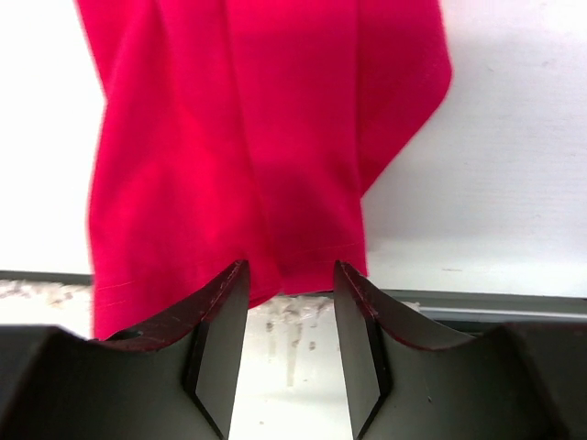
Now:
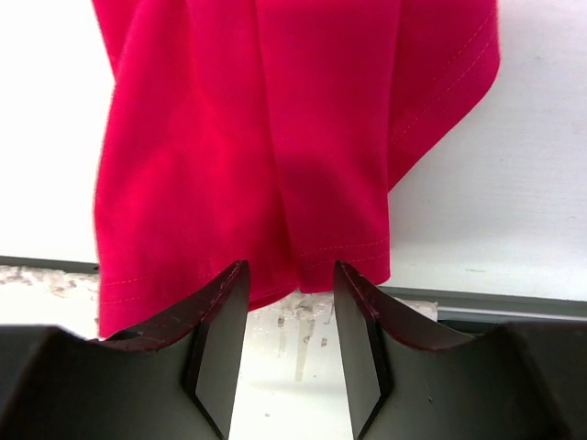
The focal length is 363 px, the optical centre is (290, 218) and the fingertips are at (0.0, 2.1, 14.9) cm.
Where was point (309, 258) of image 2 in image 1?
[290, 261]
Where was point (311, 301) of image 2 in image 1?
[297, 305]
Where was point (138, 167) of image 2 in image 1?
[126, 179]
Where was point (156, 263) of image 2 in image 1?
[146, 269]
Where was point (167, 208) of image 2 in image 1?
[155, 217]
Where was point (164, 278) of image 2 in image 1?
[153, 282]
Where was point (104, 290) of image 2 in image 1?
[97, 294]
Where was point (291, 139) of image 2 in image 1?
[266, 150]
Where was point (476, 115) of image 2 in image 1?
[438, 122]
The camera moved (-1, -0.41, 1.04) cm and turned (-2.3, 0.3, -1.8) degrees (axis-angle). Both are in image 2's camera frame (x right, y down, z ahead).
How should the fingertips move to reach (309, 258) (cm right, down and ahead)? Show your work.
Same point in image 1: (290, 261)
Lens distortion: small
Corrected for the turn = (290, 261) rotated by (2.3, -0.3, 1.8) degrees = (287, 246)
Shift in x = 287 − 309 = -22 px
Pixels from centre = 287 − 290 = -3 px
Depth = (focal length × move right − pixels from centre × move ahead) / shift = (363 × (-1) − (-3) × 1.04) / (-22) = (-363 − (-3.12)) / (-22) = -359.88 / (-22) = 16.4 cm
Right of the camera = (x − centre x) × depth / focal length = (309 − 290) × 16.4 / 363 = 0.9 cm
Down from the camera = (y − centre y) × depth / focal length = (258 − 218) × 16.4 / 363 = 1.8 cm
Offset = (right, down, depth) − fingertips = (0.9, 1.8, 16.4) − (0.0, 2.1, 14.9) = (0.9, -0.3, 1.5) cm
Between the fingers? maybe
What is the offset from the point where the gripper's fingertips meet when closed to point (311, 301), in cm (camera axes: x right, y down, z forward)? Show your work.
Same point in image 1: (297, 305)
Lens distortion: small
Corrected for the turn = (297, 305) rotated by (2.3, -0.3, 1.8) degrees = (293, 290)
Shift in x = 293 − 311 = -18 px
Pixels from centre = 293 − 290 = 3 px
Depth = (focal length × move right − pixels from centre × move ahead) / shift = (363 × (-1) − 3 × 1.04) / (-18) = (-363 − 3.12) / (-18) = -366.12 / (-18) = 20.3 cm
Right of the camera = (x − centre x) × depth / focal length = (311 − 290) × 20.3 / 363 = 1.2 cm
Down from the camera = (y − centre y) × depth / focal length = (301 − 218) × 20.3 / 363 = 4.6 cm
Offset = (right, down, depth) − fingertips = (1.2, 4.6, 20.3) − (0.0, 2.1, 14.9) = (1.2, 2.5, 5.4) cm
Between the fingers? no
